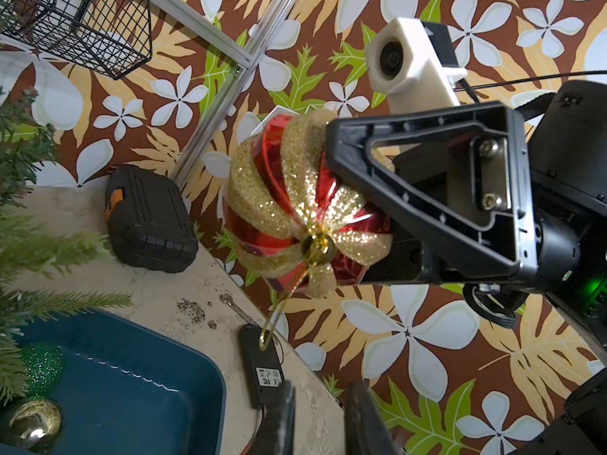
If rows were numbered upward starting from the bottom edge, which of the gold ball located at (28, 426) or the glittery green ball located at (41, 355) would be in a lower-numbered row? the gold ball
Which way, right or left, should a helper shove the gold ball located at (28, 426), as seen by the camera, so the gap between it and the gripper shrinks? right
